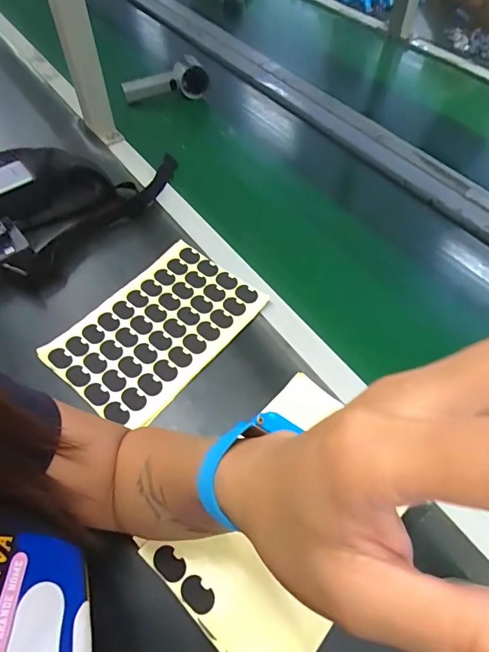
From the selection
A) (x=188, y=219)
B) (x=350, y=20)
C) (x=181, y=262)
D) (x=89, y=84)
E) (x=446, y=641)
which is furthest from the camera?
(x=350, y=20)

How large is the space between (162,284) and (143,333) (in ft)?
0.230

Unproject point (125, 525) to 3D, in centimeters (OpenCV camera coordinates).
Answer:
(-8.7, 14.6, 29.5)

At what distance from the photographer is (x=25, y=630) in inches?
8.61

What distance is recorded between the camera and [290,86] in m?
0.833

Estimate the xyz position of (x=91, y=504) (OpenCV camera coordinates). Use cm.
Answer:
(-10.5, 12.3, 27.7)

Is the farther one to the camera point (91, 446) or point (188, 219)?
point (188, 219)

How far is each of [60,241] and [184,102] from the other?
16.48 inches

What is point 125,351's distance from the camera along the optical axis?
452 mm

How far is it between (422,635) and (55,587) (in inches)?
8.99

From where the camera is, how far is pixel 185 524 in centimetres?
23.8

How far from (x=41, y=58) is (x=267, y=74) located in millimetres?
479

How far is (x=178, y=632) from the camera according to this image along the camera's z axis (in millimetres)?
326

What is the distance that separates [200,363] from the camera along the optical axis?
1.453ft

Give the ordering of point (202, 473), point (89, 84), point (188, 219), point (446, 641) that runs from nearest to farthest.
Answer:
point (446, 641) < point (202, 473) < point (188, 219) < point (89, 84)

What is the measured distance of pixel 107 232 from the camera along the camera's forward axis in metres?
0.554

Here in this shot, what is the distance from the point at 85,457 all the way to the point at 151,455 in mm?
45

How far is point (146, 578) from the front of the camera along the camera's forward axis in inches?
13.46

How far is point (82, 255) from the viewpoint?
53.2 cm

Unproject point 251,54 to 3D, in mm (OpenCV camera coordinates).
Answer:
(14, -580, 865)

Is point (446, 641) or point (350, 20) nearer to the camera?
point (446, 641)

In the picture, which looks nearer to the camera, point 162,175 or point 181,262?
point 181,262
